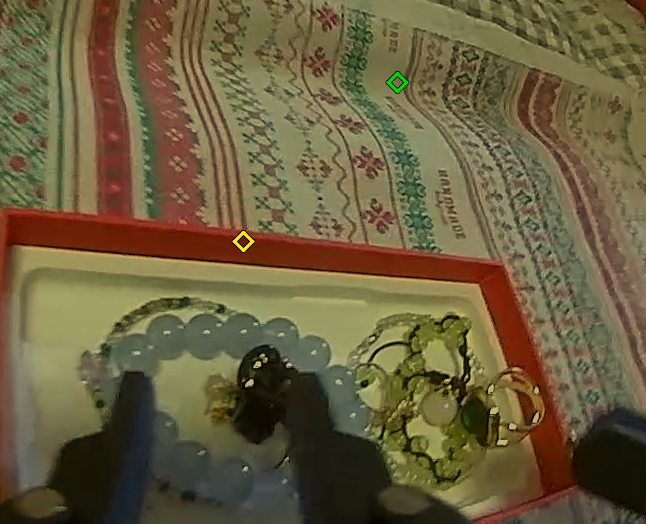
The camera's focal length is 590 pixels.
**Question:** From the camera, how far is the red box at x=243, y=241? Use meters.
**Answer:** 0.166

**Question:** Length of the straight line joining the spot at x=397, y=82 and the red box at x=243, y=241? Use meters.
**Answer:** 0.234

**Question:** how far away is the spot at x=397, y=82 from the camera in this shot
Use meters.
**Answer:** 0.361

